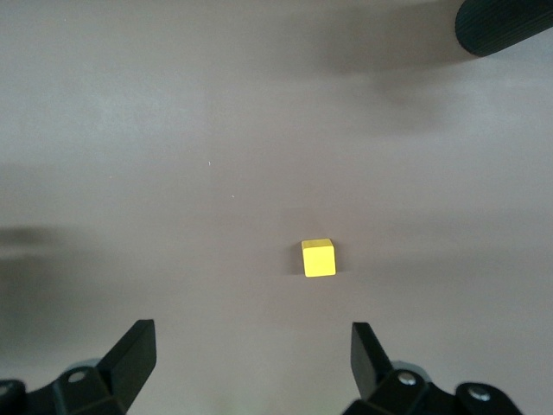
does the yellow block fall within 0.6 m of gripper tips
(yes/no)
=> Yes.
